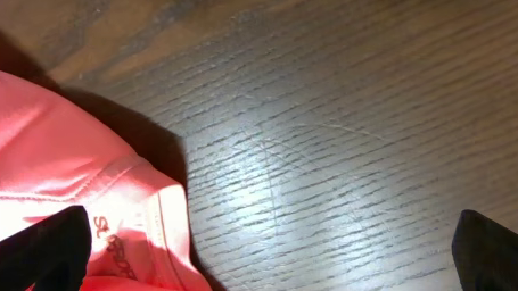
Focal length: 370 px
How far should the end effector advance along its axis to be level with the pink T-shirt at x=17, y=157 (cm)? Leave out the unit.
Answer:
4.7
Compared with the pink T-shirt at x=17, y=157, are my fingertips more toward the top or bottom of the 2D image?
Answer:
bottom
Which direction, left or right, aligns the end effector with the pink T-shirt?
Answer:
left
